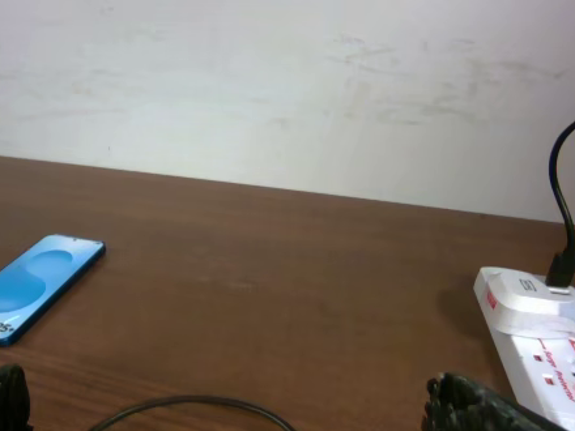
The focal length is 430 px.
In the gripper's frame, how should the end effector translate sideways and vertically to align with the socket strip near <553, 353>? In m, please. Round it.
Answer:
Right 0.23 meters, then down 0.14 meters
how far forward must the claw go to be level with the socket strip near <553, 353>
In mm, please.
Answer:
Approx. 175 millimeters
